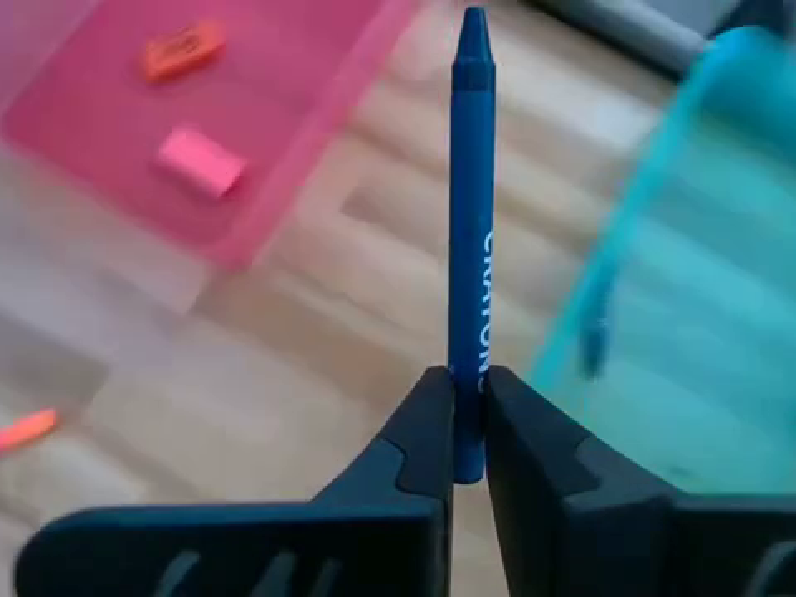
The width across the pink eraser at 191,155 works out to 0.027 metres.
Between the blue crayon at 471,67 and the pink eraser at 191,155, the distance is 0.264 metres.
The span of the pink eraser at 191,155 along its longest direction is 0.047 metres.
